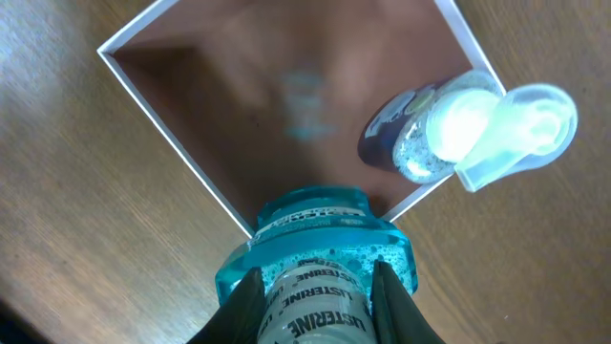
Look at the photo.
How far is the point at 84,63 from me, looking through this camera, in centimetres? It's roughly 25.8 cm from the lens.
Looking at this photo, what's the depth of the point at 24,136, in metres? 0.260 m.
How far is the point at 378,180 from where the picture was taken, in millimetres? Estimated at 294 mm.
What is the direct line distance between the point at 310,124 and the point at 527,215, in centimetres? It comes to 24.6 cm.
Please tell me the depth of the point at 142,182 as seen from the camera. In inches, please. About 10.8 in from the camera.
